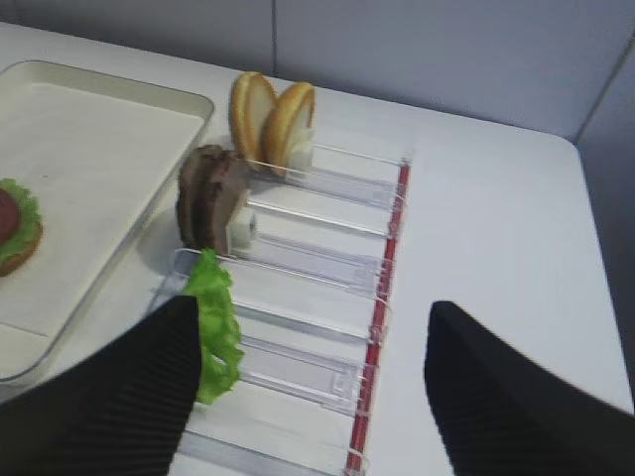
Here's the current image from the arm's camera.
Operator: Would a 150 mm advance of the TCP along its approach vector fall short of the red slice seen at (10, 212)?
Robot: Yes.
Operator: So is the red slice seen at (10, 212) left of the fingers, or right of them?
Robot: The red slice seen at (10, 212)? left.
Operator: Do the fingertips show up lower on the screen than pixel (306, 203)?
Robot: Yes.
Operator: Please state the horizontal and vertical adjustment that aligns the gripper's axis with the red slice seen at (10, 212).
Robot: Move 258 mm to the left and 75 mm down.
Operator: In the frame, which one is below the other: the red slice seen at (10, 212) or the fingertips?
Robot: In the frame, the fingertips are below the red slice seen at (10, 212).
